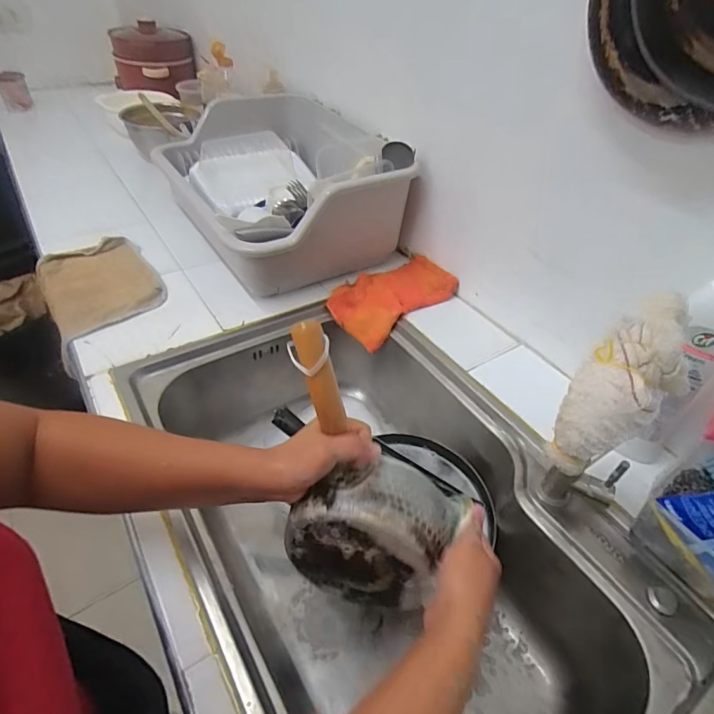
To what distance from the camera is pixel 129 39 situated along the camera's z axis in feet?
4.855

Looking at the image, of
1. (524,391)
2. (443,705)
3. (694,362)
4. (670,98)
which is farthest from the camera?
(524,391)

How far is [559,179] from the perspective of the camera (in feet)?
2.001

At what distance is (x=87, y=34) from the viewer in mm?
1473

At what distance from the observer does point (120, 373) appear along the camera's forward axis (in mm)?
631

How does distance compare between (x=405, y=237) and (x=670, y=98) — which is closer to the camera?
(x=670, y=98)

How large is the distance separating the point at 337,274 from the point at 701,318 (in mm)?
549

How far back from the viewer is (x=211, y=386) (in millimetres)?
711

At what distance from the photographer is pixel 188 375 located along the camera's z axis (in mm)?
673

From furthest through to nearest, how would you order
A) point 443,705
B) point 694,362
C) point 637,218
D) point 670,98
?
point 637,218 > point 694,362 > point 670,98 > point 443,705

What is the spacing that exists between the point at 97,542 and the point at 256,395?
1.211 feet

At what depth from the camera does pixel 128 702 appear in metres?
0.381

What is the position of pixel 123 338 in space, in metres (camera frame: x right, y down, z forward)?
(-0.355, -0.028, 0.687)

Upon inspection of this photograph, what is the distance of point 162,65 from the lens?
1445 millimetres

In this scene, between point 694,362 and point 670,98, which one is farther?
point 694,362

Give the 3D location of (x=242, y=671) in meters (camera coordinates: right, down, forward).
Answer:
(-0.097, 0.267, 0.387)

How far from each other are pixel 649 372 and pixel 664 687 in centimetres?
33.4

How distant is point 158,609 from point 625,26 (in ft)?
2.210

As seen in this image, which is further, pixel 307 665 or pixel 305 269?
pixel 305 269

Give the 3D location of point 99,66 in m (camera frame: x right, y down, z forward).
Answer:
(-0.877, -0.990, 1.533)

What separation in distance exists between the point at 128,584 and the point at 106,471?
0.497 metres

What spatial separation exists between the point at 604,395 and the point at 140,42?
1819 millimetres

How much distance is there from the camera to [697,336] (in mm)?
449
